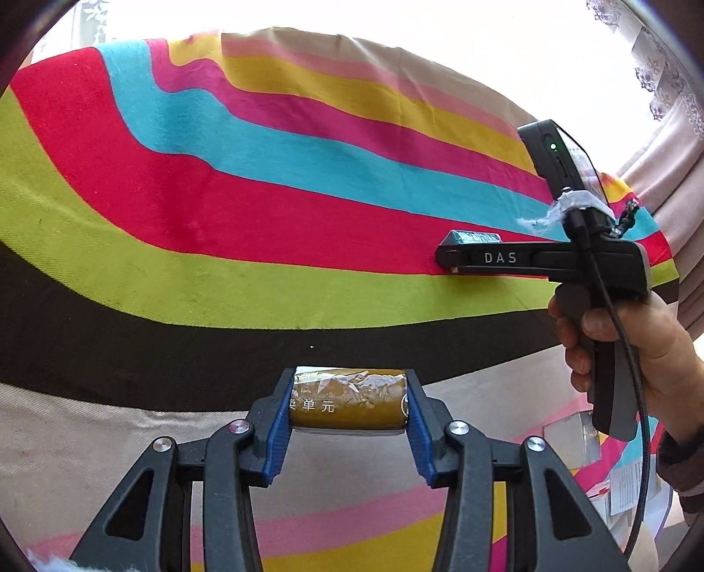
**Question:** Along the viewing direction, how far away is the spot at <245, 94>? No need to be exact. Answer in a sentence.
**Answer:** In this image, the depth of the spot at <245, 94> is roughly 17 centimetres.

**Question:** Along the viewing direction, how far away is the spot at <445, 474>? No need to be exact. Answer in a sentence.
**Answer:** In this image, the depth of the spot at <445, 474> is roughly 6 centimetres.

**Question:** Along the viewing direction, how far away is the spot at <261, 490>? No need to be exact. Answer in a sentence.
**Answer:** In this image, the depth of the spot at <261, 490> is roughly 10 centimetres.

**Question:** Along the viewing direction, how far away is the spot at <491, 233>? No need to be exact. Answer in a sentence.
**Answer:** In this image, the depth of the spot at <491, 233> is roughly 24 centimetres.

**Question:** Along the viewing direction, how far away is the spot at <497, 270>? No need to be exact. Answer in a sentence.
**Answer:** In this image, the depth of the spot at <497, 270> is roughly 17 centimetres.

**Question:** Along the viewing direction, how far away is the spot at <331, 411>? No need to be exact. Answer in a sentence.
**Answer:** In this image, the depth of the spot at <331, 411> is roughly 9 centimetres.

